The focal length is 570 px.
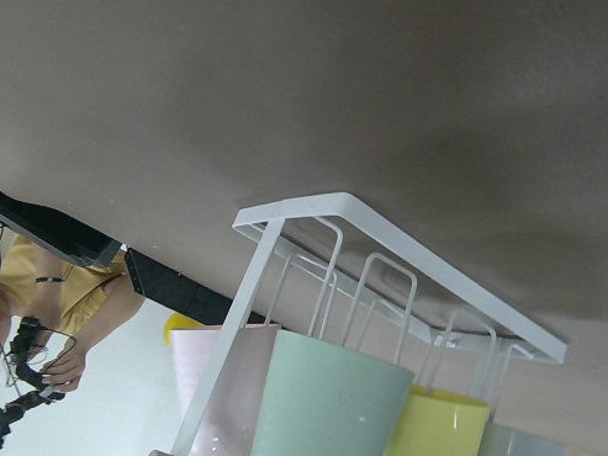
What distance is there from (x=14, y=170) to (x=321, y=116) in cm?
43.6

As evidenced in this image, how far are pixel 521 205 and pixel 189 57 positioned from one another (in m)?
0.158

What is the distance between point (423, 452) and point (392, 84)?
0.200m

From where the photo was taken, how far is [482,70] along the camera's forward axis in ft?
0.603

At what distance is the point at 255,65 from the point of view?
23.3cm

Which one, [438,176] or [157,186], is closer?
[438,176]

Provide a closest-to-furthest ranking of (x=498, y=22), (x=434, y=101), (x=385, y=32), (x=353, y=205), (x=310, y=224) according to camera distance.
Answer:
(x=498, y=22) → (x=385, y=32) → (x=434, y=101) → (x=353, y=205) → (x=310, y=224)

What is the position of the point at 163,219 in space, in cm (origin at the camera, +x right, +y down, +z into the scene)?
(-12.9, -0.7, 52.8)

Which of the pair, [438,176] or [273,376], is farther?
[273,376]

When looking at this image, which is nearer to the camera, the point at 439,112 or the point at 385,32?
the point at 385,32

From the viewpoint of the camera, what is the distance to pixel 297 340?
278 mm

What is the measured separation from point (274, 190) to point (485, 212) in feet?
0.433

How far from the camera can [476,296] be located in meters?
0.361

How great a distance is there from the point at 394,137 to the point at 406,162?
19mm

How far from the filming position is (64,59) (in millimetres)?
296

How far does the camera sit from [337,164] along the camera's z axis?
0.935 feet

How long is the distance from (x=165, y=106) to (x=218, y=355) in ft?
0.463

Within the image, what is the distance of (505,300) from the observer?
14.56 inches

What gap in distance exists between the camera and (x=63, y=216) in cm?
71.5

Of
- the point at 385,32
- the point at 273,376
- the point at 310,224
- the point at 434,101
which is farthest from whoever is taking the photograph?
the point at 310,224

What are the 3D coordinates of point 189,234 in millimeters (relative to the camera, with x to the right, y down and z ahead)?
(-108, 6, 538)

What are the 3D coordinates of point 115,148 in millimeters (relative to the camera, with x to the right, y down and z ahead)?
(-129, -55, 394)

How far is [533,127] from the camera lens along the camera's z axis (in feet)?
0.656
